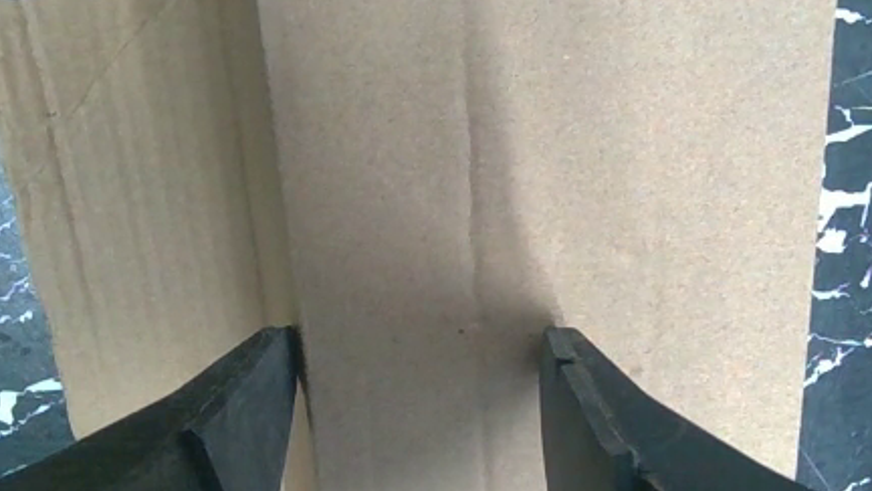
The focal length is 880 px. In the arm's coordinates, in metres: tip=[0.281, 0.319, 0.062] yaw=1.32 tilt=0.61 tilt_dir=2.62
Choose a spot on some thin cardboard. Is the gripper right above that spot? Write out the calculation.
Thin cardboard: pixel (548, 102)
Spot straight below the gripper: (411, 344)
Offset right in the picture ~ 0.021 m
Offset up in the picture ~ 0.042 m
Picture right, in the arm's axes = (cos(yaw), sin(yaw)) = (cos(1.32), sin(1.32)) = (0.248, 0.969)
Picture up, in the arm's axes = (-sin(yaw), cos(yaw)) = (-0.969, 0.248)
Move = offset right * picture right + offset up * picture up = 0.021 * (0.248, 0.969) + 0.042 * (-0.969, 0.248) = (-0.035, 0.031) m
Goal = tip + move = (0.281, 0.319) + (-0.035, 0.031) = (0.246, 0.350) m
Distance to move = sqrt((-0.035)**2 + 0.031**2) = 0.047 m
Lined up (within 0.02 m)? 0.047 >= 0.02, so no
